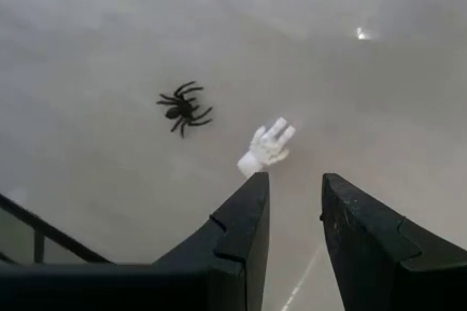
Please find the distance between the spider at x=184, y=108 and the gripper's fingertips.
10.4 centimetres
